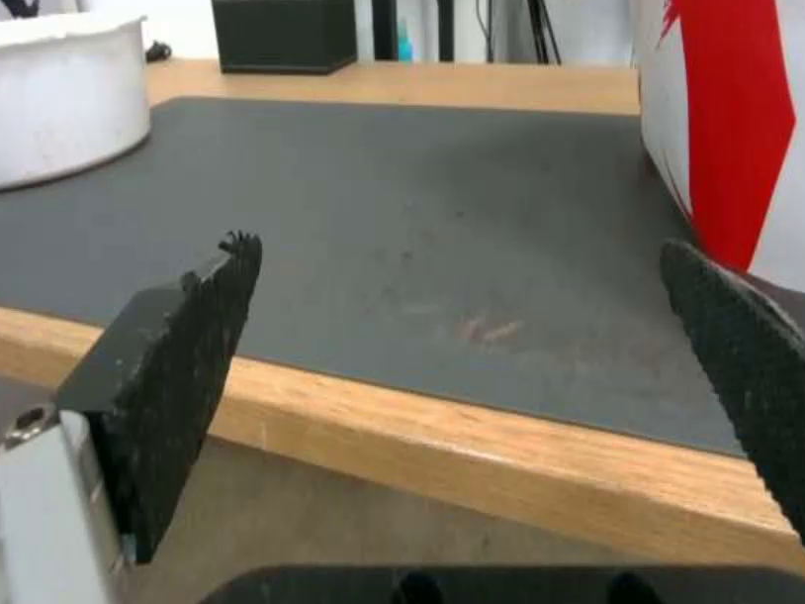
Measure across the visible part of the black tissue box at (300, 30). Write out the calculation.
True size: about 23.1 cm
Edge pixels: (216, 34), (355, 28)
Size in the image = sqrt((355 - 216)^2 + (34 - 28)^2) = 139 px
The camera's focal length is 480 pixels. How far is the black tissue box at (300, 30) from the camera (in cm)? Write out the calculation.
Distance from the camera = focal length * true size / size in the image = 480 * 23.1 / 139 = 79.8 cm
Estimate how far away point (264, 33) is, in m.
0.775
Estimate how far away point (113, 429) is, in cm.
7.0
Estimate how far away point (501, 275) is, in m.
0.295
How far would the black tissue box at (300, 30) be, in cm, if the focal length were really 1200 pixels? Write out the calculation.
Distance from the camera = focal length * true size / size in the image = 1200 * 23.1 / 139 = 199.4 cm
